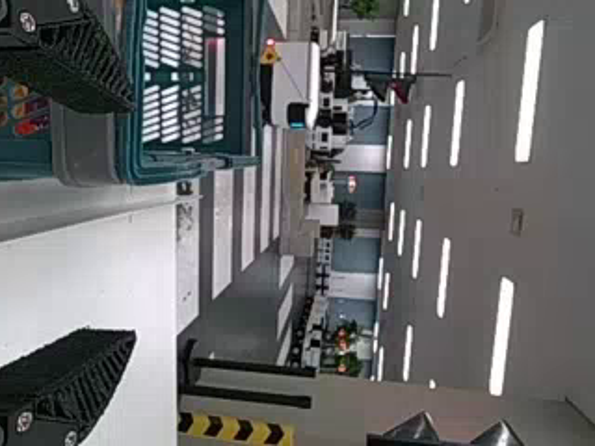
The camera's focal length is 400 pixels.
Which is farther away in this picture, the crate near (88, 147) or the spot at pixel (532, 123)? The spot at pixel (532, 123), it's more distant.
